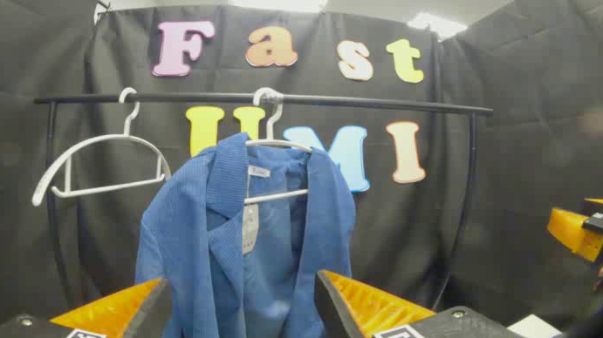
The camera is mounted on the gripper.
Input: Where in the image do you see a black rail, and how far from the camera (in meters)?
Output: (207, 98), 0.52 metres
